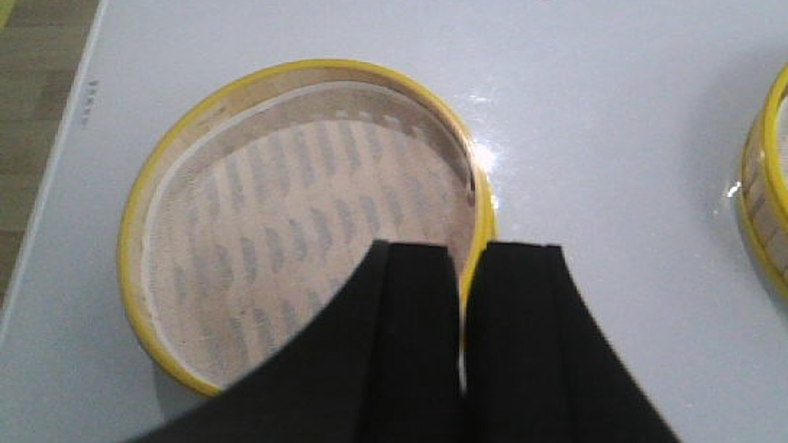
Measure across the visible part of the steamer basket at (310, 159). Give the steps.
Actual size ≈ 21.6 cm
Opposite edges: (121, 275), (471, 145)
Size in the image = sqrt((471 - 121)^2 + (275 - 145)^2) = 373 px
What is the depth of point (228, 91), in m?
0.473
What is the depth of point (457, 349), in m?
0.088
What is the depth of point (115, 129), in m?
0.539
